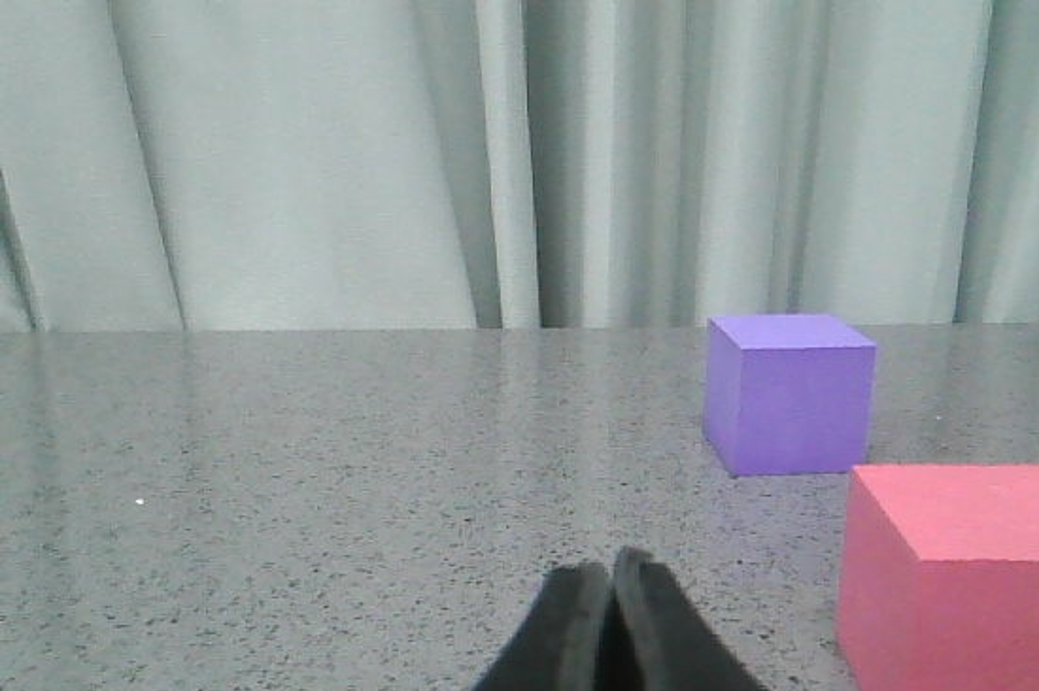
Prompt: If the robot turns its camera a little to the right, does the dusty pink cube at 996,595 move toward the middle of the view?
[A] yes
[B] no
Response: [A] yes

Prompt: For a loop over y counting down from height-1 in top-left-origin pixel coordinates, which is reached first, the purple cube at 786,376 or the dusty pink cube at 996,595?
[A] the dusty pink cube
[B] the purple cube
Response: [A] the dusty pink cube

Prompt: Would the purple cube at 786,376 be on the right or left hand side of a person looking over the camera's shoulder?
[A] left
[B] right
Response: [B] right

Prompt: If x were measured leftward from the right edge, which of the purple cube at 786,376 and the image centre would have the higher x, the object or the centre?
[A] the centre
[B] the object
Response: [A] the centre

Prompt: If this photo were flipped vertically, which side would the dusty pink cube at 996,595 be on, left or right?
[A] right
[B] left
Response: [A] right

